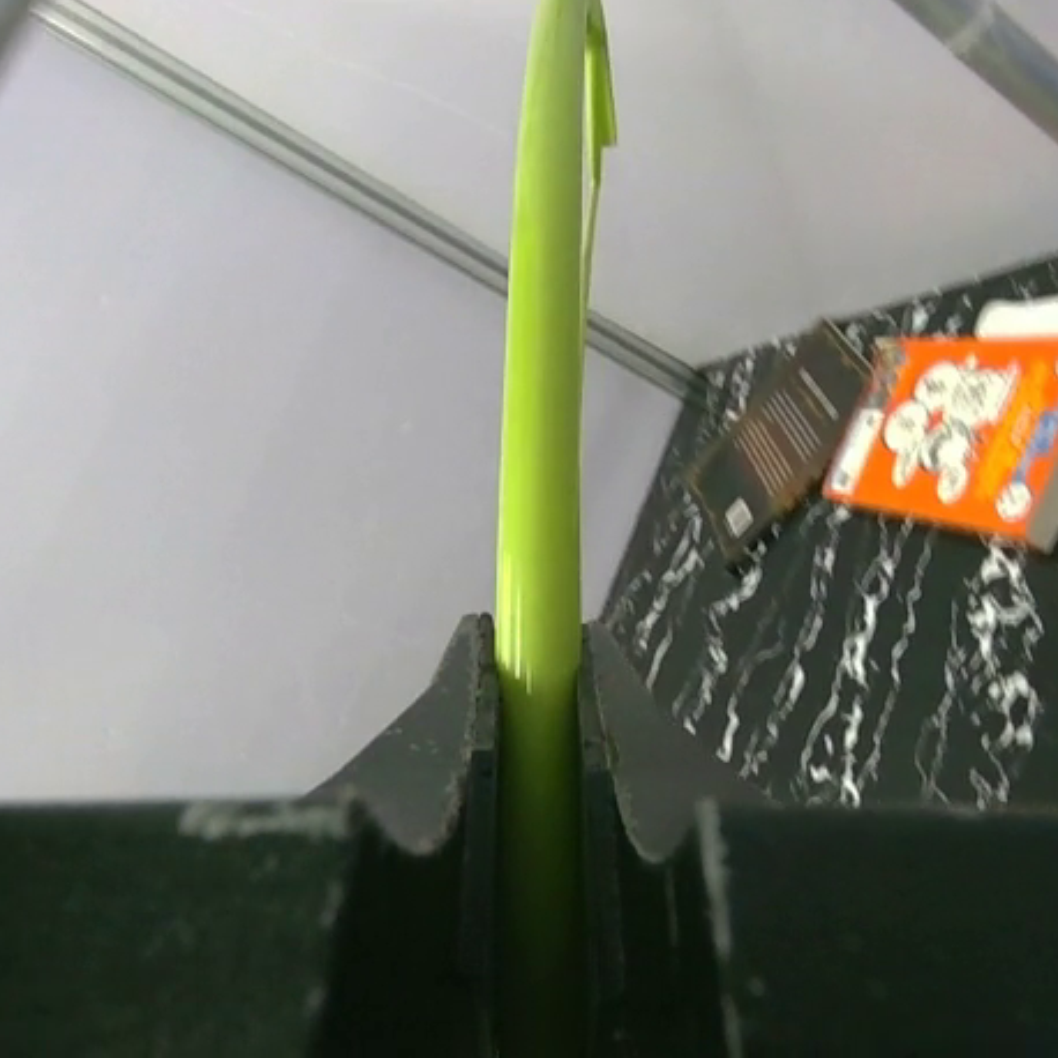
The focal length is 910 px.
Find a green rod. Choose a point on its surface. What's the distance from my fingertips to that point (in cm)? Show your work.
Where the fingertips would meet: at (543, 631), depth: about 14.9 cm
Green rod: at (569, 75), depth: about 15.7 cm
Ahead = object depth - fingertip depth = 15.7 - 14.9 = 0.8 cm
Right of the fingertips: about 0.4 cm
Down from the fingertips: about -9.6 cm
Distance = sqrt(ahead^2 + right^2 + down^2) = sqrt(0.8^2 + 0.4^2 + (-9.6)^2) = 9.6 cm
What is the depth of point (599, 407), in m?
1.04
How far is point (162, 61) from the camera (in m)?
0.83
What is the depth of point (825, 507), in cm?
73.9
